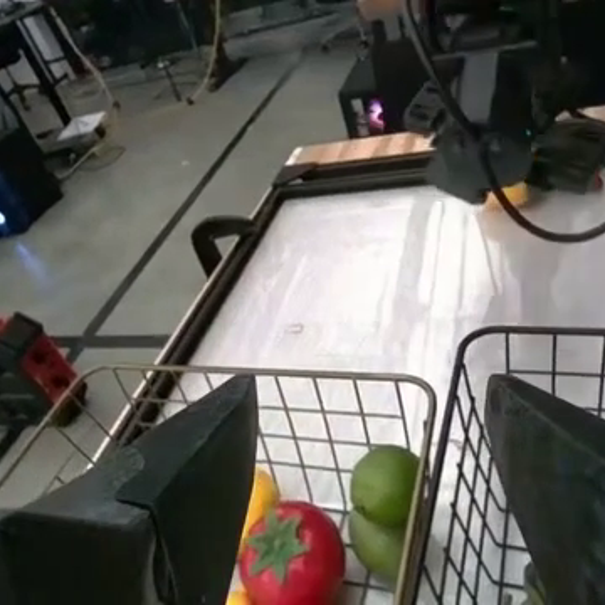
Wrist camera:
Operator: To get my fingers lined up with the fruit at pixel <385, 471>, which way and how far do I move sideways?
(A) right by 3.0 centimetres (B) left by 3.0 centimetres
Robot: A
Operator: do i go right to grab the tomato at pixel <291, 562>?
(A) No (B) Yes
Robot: A
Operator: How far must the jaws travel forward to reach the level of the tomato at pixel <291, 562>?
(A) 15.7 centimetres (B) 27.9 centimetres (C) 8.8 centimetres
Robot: A
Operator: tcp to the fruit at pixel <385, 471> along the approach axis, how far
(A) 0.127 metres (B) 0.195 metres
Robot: B
